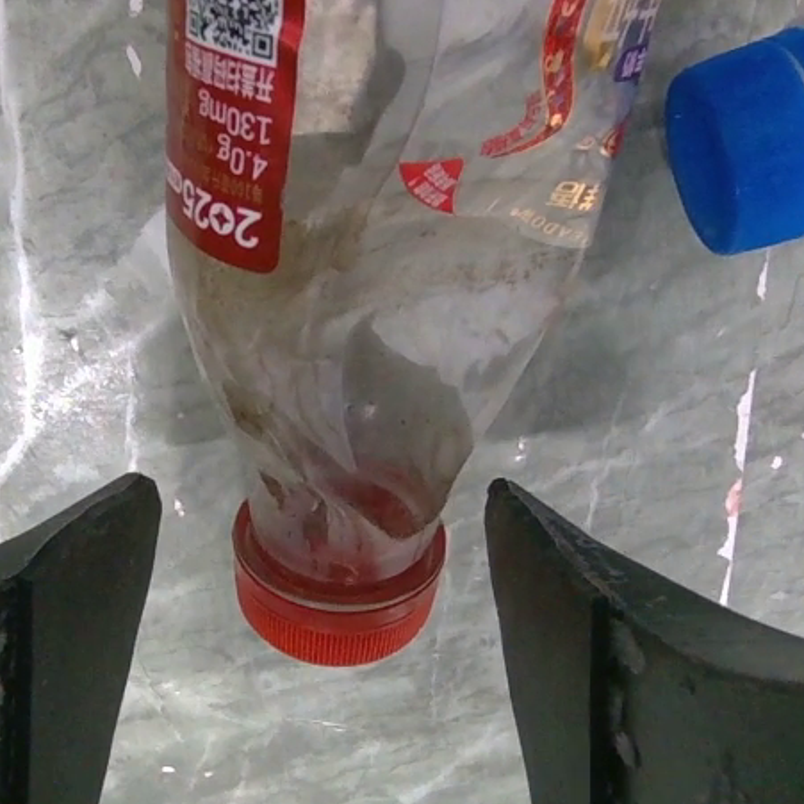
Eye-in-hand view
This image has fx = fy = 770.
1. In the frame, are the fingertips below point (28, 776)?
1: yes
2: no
2
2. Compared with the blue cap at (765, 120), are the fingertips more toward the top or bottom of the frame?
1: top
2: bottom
2
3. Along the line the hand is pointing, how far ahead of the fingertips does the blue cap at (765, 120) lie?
15 millimeters
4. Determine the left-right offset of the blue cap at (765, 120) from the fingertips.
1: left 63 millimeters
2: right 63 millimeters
2
